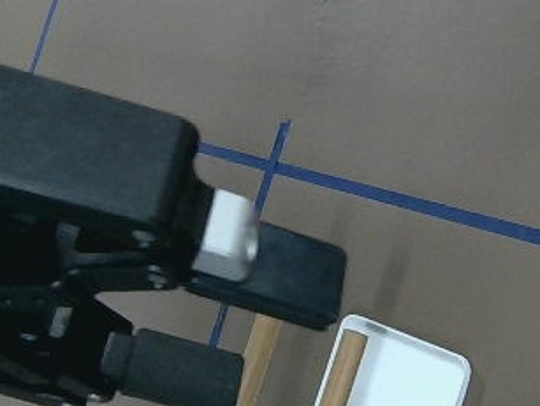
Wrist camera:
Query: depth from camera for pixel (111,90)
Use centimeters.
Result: 86.0
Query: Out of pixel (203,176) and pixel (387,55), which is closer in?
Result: pixel (387,55)
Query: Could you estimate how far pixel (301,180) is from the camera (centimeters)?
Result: 66.0
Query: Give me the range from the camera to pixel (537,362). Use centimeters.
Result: 49.6
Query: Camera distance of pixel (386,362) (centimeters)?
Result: 56.7
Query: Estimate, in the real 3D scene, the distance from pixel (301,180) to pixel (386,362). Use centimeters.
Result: 17.1
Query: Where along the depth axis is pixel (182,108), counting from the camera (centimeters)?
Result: 78.0
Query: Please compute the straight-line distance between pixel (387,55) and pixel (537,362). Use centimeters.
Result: 26.5
